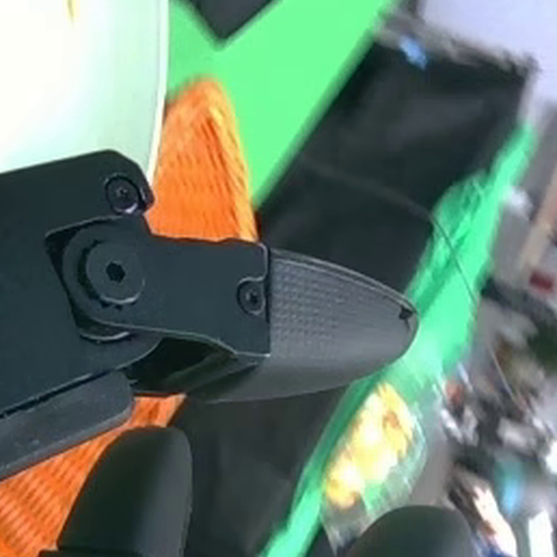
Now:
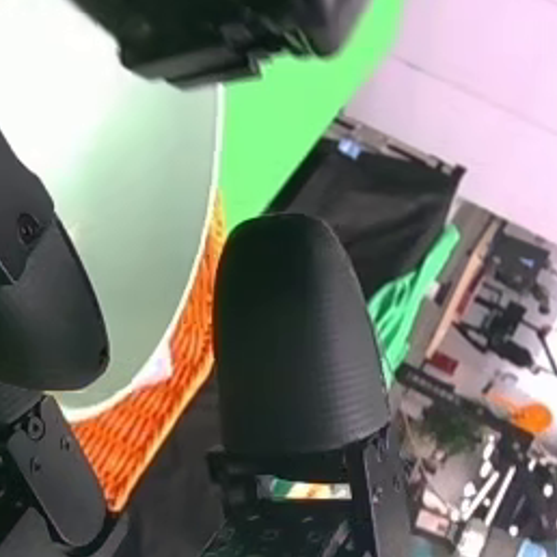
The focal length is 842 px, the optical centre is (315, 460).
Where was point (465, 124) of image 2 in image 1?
[543, 15]
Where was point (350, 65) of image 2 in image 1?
out of view
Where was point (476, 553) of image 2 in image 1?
out of view
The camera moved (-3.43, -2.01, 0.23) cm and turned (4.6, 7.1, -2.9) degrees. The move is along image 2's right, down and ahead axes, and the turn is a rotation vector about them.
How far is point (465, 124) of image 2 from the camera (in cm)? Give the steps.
Same point in image 1: (543, 15)
Lens distortion: too large to triangulate
Estimated depth: about 264.8 cm
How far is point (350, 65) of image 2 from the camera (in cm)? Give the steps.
Same point in image 1: out of view, so can't triangulate
Estimated depth: about 92.0 cm
